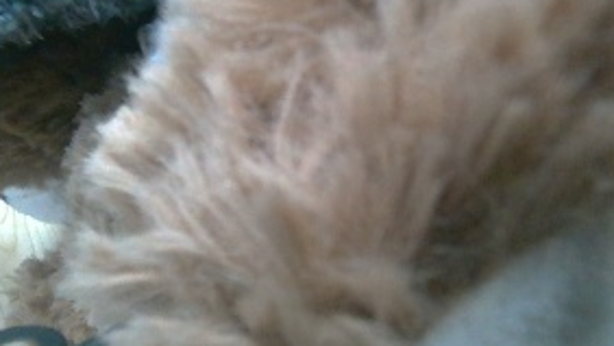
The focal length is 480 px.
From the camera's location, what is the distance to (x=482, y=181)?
52 millimetres

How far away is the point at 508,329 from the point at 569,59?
0.030 metres

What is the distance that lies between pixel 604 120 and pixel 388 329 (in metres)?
0.032

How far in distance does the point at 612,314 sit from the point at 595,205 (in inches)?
0.48

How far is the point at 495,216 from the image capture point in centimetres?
5.2

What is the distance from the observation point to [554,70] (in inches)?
1.95

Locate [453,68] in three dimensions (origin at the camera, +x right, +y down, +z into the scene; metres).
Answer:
(0.016, -0.012, 0.052)

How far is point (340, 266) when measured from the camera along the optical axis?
0.053 meters

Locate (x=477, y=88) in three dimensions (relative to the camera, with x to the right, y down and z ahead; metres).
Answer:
(0.019, -0.009, 0.051)

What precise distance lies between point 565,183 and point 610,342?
0.061 ft

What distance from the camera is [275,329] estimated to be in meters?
0.054

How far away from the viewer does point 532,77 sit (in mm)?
50

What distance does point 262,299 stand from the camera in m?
0.055

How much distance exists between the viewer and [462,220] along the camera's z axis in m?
0.053

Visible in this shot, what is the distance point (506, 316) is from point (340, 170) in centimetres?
2.4

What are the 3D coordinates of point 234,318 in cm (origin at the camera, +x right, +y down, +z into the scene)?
(-0.8, 1.7, 5.6)

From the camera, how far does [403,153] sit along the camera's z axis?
0.174 ft
